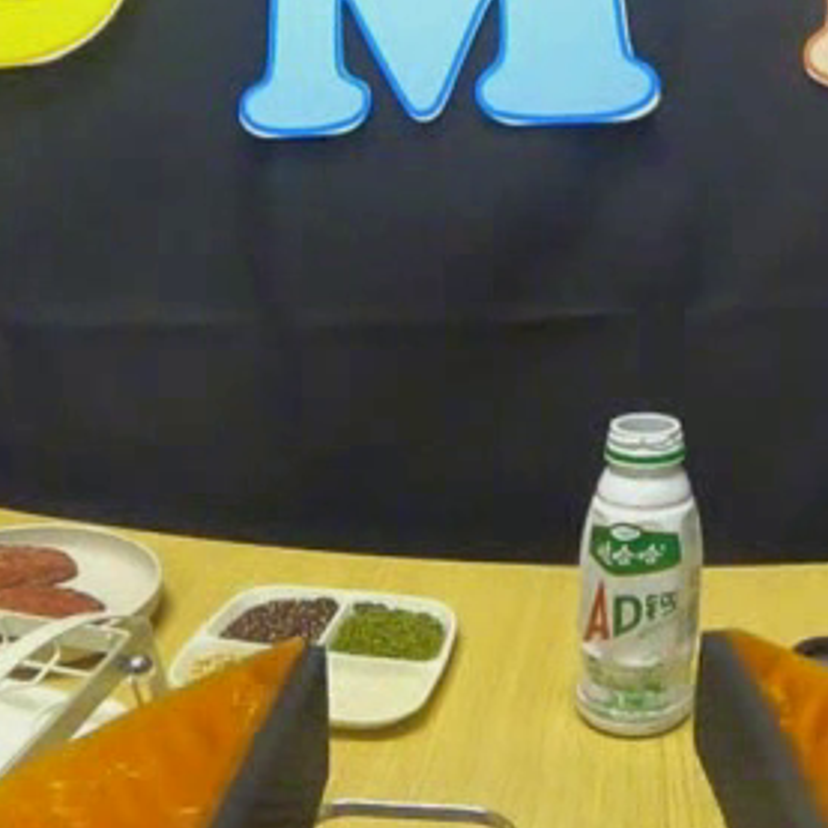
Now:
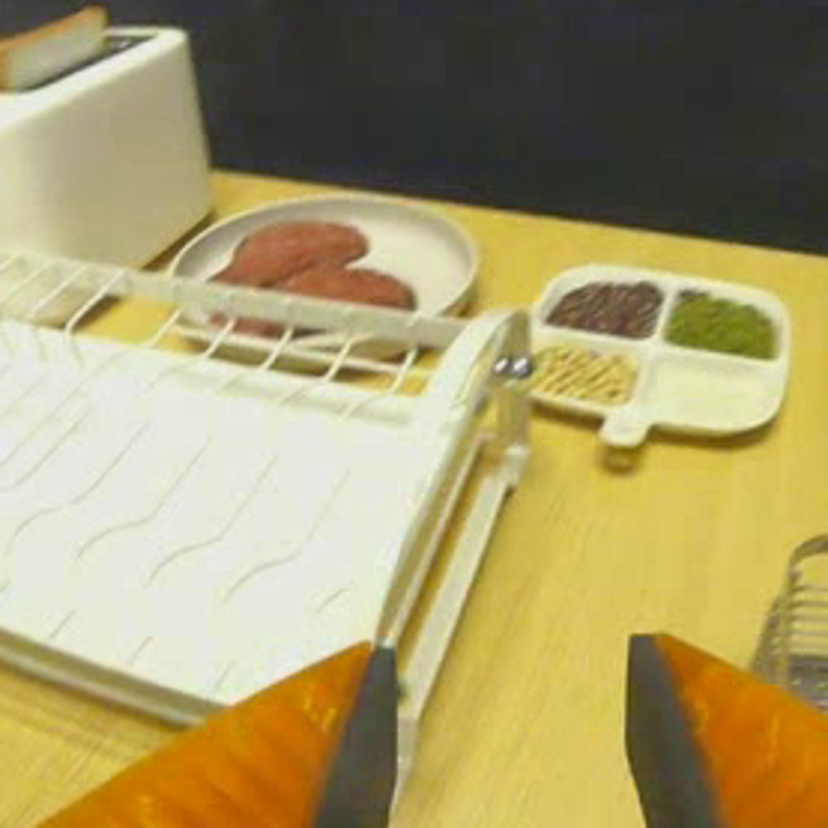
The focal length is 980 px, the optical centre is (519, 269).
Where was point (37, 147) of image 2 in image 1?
out of view
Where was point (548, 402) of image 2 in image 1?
hidden
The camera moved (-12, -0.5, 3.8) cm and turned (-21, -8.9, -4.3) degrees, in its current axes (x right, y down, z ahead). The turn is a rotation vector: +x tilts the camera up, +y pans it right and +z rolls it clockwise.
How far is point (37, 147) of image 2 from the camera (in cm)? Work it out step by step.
In image 1: out of view, so can't triangulate
Estimated depth: about 51.1 cm
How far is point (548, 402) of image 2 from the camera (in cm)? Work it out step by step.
In image 1: hidden, so can't triangulate
Estimated depth: about 50.3 cm
